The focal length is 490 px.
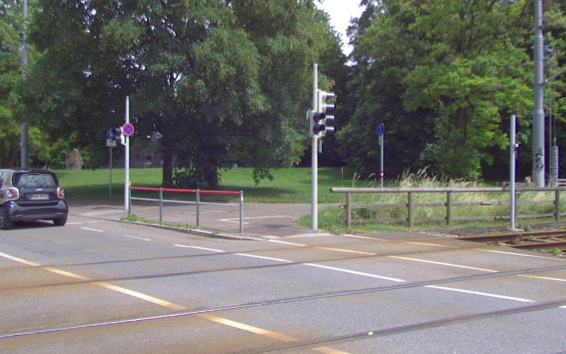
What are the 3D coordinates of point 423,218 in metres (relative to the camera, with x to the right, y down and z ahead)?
(3.74, 1.08, 13.44)

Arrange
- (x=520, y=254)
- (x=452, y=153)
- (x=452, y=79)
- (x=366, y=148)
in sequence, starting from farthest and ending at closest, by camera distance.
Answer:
(x=366, y=148) → (x=452, y=153) → (x=452, y=79) → (x=520, y=254)

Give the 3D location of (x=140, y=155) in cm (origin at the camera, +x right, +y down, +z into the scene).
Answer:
(-1898, -270, 6392)

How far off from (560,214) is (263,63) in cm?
1135

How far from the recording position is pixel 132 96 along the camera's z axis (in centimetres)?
2175

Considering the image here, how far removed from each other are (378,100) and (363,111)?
2786 mm

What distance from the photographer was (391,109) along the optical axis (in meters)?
34.5

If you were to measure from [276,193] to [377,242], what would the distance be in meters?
11.2

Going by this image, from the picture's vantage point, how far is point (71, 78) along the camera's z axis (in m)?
19.3

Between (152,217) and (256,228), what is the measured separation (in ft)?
11.9

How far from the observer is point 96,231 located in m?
10.2

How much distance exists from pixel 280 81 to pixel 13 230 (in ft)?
42.2

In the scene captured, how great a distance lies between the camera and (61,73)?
19.0 meters

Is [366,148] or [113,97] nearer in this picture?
[113,97]

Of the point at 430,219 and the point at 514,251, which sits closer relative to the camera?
the point at 514,251

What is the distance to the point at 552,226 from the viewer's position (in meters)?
13.5

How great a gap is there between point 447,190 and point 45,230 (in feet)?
40.2

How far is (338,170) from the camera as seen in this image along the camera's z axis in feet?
128

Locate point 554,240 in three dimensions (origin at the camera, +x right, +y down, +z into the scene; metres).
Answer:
(5.66, 1.29, 10.72)

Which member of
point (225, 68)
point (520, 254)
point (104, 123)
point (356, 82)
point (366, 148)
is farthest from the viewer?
point (356, 82)

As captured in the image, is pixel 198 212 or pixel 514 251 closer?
pixel 514 251

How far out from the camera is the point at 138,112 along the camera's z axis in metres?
22.0

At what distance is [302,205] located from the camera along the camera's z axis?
16.1m
